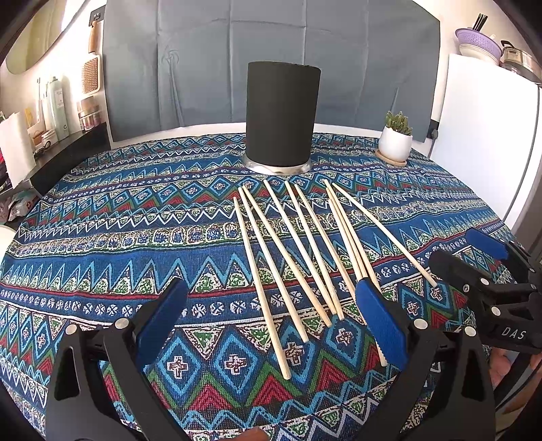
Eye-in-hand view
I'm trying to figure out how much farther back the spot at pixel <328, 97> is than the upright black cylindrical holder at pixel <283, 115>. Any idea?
27.9 cm
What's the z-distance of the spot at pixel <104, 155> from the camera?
37.3 cm
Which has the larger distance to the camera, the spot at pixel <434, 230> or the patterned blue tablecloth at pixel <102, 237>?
the spot at pixel <434, 230>
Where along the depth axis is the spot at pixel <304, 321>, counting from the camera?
13.3 cm
